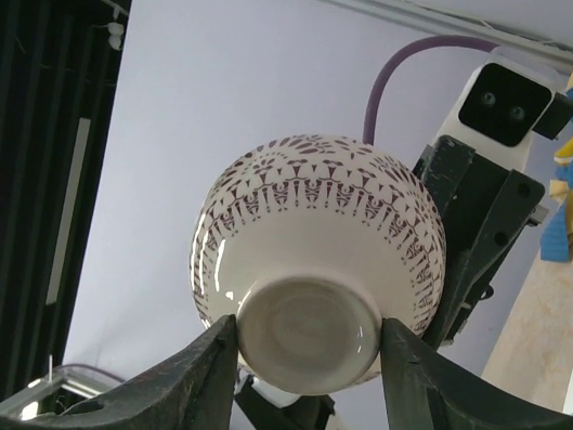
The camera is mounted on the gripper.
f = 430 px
> Looking at the picture, what's the actual width of the small white patterned bowl?
roughly 0.088 m
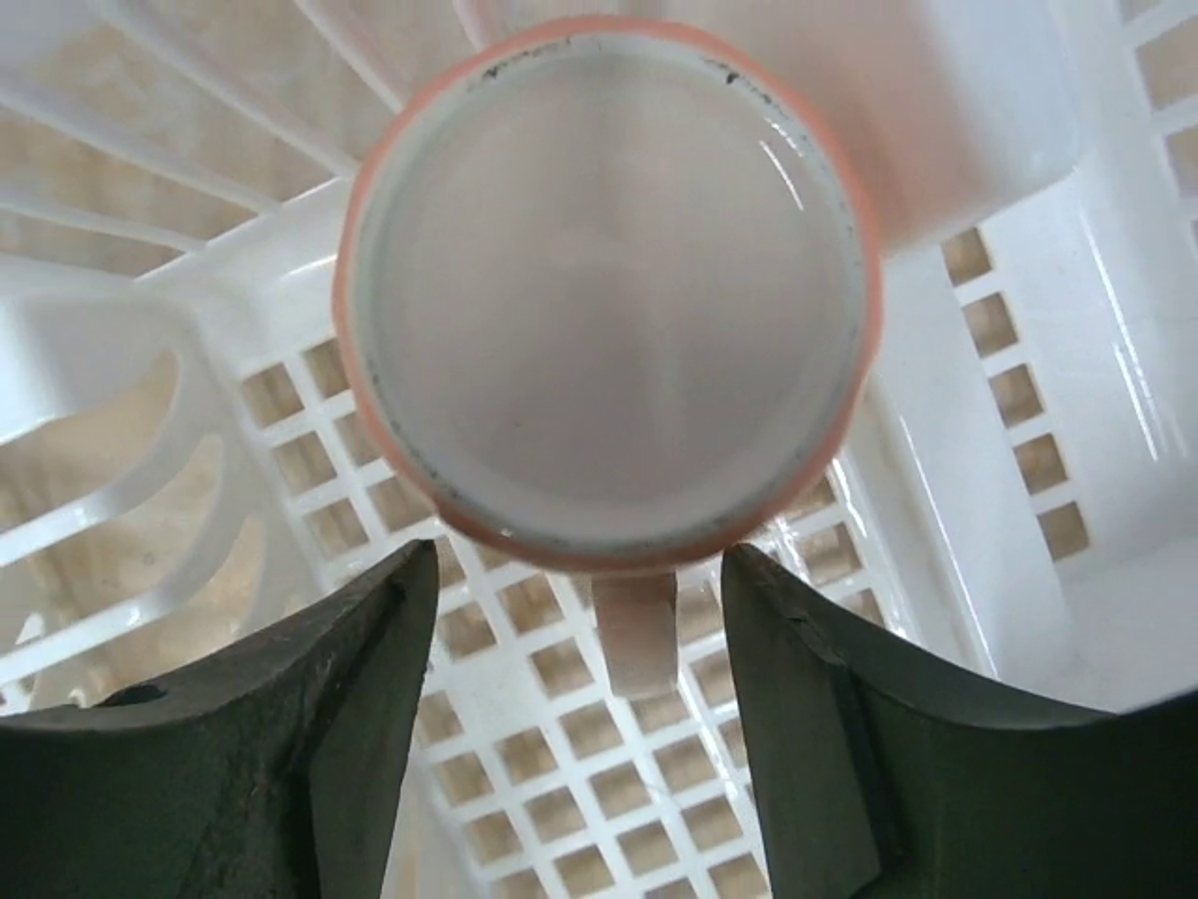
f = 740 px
> Looking at the picture, what's the actual width of the cup?
roughly 0.076 m
